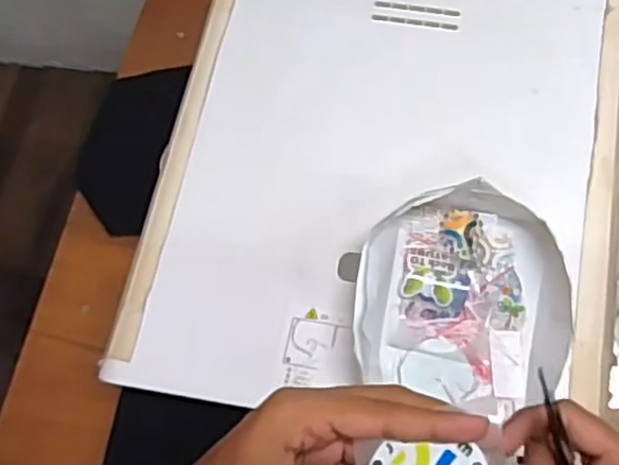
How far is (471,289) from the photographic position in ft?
1.796

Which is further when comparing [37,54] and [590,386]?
[37,54]

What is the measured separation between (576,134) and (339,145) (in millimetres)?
209

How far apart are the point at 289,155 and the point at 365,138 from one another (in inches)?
2.71

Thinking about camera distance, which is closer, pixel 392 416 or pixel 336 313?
pixel 392 416

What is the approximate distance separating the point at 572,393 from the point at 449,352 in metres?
0.101

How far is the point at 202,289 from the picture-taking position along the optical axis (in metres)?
0.601

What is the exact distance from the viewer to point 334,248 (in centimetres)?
58.5

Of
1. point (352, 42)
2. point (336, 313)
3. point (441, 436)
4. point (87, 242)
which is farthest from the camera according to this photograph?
point (87, 242)

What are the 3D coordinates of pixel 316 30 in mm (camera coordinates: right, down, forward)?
(6, -193, 651)

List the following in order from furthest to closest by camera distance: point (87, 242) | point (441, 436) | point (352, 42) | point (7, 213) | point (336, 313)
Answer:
point (7, 213) → point (87, 242) → point (352, 42) → point (336, 313) → point (441, 436)

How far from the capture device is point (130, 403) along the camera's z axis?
2.194ft

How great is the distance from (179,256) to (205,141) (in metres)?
0.105

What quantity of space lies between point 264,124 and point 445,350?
0.257m

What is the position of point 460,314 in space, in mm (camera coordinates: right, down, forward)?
(120, 65, 546)

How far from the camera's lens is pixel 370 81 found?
0.631 m

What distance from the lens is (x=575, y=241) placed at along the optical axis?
0.553m

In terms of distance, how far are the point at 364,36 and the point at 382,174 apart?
0.141 m

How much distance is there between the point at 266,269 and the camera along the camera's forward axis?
59.5cm

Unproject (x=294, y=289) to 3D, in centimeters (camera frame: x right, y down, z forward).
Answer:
(-1.1, 4.6, 58.5)

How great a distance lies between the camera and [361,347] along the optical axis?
514 mm

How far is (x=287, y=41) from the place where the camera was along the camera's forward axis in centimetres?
65.2

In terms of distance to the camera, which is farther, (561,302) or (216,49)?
(216,49)
